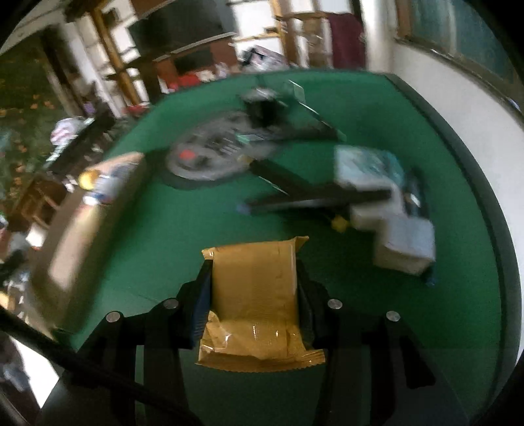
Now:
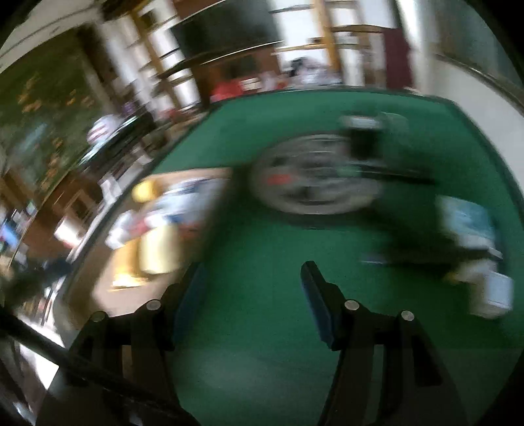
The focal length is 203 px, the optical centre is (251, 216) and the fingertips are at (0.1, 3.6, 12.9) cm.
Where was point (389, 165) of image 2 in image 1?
[284, 129]
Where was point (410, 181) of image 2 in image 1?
[311, 140]
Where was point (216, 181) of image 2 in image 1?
[134, 161]
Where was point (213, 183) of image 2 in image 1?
[132, 163]
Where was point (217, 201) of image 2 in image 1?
[130, 179]
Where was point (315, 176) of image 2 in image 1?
[216, 147]
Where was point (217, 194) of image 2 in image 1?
[130, 174]
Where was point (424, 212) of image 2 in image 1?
[321, 165]
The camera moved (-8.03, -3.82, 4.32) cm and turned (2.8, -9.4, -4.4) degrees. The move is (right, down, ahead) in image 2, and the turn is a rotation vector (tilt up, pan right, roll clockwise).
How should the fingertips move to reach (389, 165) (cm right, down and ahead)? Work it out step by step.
Same point in image 1: (284, 129)
Lens distortion: too large to triangulate
Depth: about 21.5 cm
Right of the camera: about 18.1 cm
Down from the camera: about -6.6 cm
Offset = (right, down, depth) - fingertips = (18.1, -6.6, 21.5) - (0.1, 3.6, 12.9) = (18.0, -10.2, 8.6) cm
Would closing now pinch that exact spot? no
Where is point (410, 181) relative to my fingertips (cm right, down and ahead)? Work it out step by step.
Same point in image 1: (311, 140)
Lens distortion: too large to triangulate
Depth: about 19.9 cm
Right of the camera: about 20.5 cm
Down from the camera: about -4.5 cm
Offset = (right, down, depth) - fingertips = (20.5, -4.5, 19.9) - (0.1, 3.6, 12.9) = (20.4, -8.1, 7.0) cm
Would closing now pinch that exact spot? no
